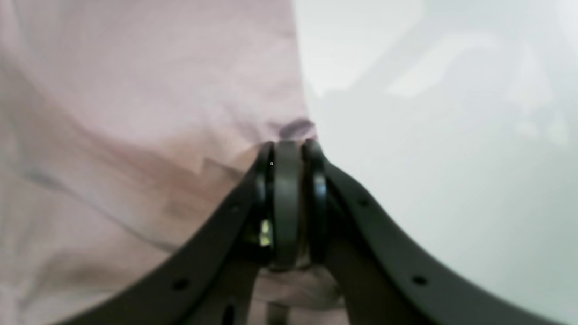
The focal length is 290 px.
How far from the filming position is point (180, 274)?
0.059 meters

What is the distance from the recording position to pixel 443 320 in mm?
46

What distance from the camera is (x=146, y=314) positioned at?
0.163ft

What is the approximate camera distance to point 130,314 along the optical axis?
50mm

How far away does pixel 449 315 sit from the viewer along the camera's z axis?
4.7cm

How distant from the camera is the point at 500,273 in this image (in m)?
0.119

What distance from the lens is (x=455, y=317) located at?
0.046 meters
